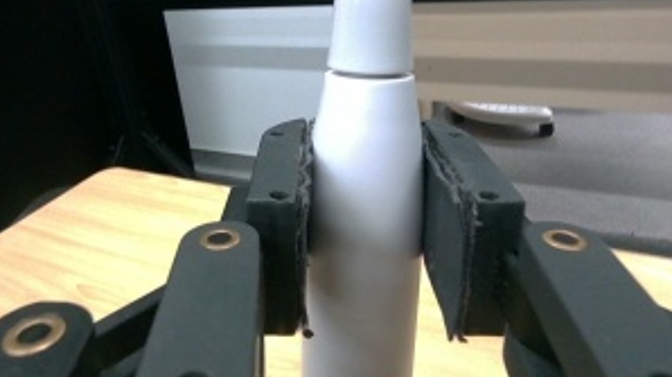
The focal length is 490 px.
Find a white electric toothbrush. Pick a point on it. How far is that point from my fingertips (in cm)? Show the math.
Where the fingertips would meet: at (358, 159), depth ≈ 11.2 cm
White electric toothbrush: at (368, 159), depth ≈ 9.1 cm
Ahead = object depth - fingertip depth = 9.1 - 11.2 = -2.1 cm
Right of the fingertips ≈ 0.0 cm
Down from the fingertips ≈ -0.1 cm
Total distance = √(ahead² + right² + down²) = √((-2.1)² + 0.0² + (-0.1)²) = 2.1 cm
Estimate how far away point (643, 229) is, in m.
1.23
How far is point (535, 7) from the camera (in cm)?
118.2
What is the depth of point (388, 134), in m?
0.09
